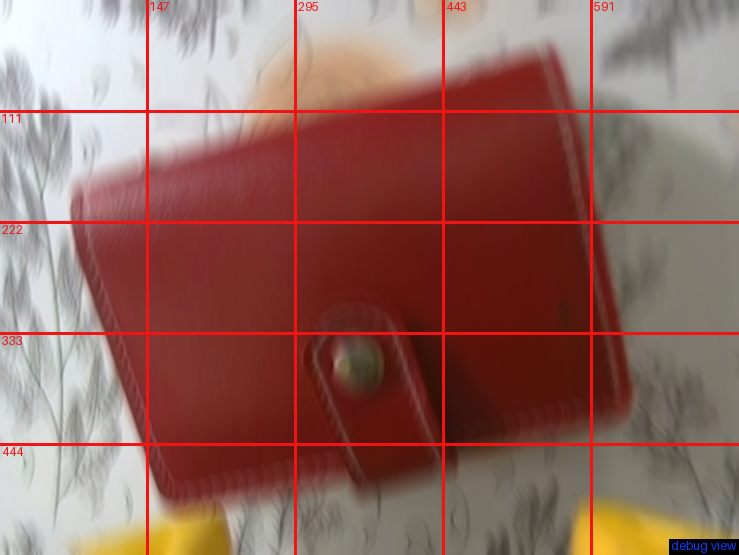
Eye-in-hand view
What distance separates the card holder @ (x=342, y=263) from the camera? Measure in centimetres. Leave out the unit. 12.1
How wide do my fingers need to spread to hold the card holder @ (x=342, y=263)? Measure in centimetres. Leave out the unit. 10.2
